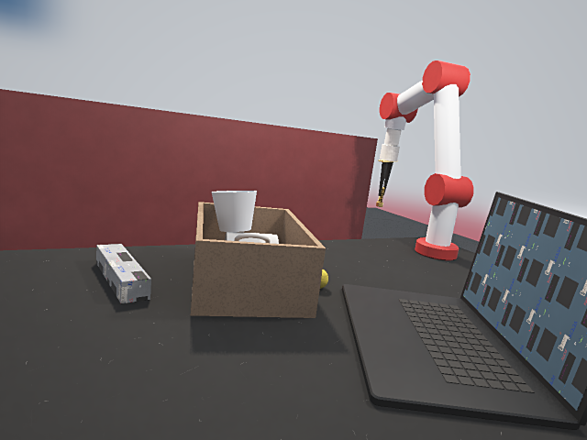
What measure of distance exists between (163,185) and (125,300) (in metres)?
0.69

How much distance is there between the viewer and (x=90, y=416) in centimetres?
40.0

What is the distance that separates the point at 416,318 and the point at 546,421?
24.6 cm

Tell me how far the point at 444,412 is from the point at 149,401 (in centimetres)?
32.6

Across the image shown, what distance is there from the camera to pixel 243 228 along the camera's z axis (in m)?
0.81

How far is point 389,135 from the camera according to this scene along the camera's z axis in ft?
4.59

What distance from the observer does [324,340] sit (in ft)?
1.99

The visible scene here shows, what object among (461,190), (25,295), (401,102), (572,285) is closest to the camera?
(572,285)

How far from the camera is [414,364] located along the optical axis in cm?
54.7

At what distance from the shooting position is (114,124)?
116.3 centimetres

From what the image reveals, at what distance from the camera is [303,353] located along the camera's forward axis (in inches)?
22.16

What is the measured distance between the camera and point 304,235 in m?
0.74

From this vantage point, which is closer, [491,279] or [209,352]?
[209,352]

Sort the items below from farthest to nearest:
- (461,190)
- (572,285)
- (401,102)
(401,102) > (461,190) > (572,285)

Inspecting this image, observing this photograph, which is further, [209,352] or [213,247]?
[213,247]

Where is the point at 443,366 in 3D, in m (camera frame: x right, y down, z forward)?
(0.201, 0.196, 0.551)

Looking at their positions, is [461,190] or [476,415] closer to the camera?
[476,415]

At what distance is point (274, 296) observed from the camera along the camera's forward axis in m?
0.65

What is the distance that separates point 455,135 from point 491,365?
72.5 cm

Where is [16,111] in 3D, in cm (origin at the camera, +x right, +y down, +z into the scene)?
(-70.3, -27.6, 104.6)

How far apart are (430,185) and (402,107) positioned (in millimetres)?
328

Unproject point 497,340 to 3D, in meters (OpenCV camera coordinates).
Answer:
(0.322, 0.191, 0.650)

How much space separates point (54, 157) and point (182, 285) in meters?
0.65
